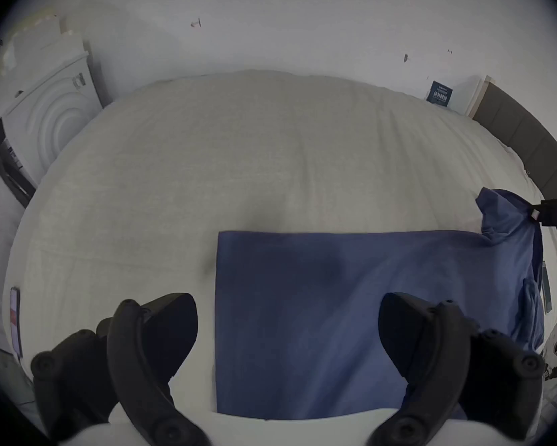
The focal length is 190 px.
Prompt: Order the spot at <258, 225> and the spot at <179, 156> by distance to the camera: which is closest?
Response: the spot at <258, 225>

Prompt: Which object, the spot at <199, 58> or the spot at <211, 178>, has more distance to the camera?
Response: the spot at <199, 58>

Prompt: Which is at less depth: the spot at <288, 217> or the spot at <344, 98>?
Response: the spot at <288, 217>

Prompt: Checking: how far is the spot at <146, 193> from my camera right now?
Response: about 249 mm

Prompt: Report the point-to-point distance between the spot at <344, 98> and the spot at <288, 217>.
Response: about 466 mm

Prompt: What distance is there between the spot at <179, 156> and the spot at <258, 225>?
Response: about 202 mm

